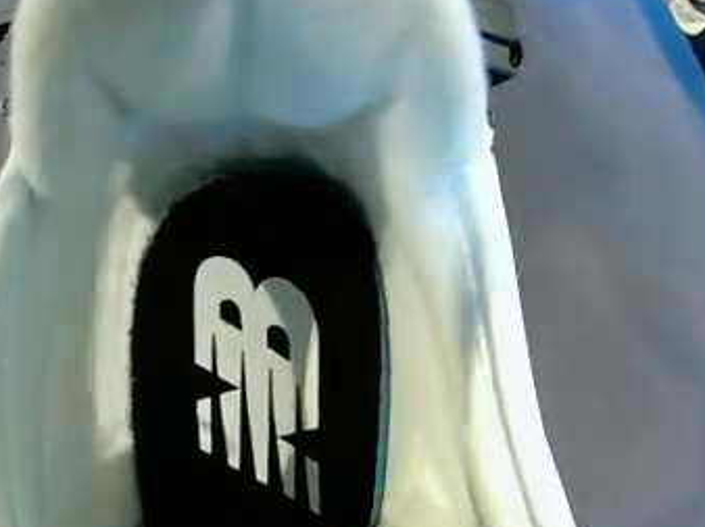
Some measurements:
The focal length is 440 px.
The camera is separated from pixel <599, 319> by 167 mm.
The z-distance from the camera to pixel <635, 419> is 160 mm.
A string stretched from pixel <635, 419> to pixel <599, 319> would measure 50 mm.
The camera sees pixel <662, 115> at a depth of 223 mm.
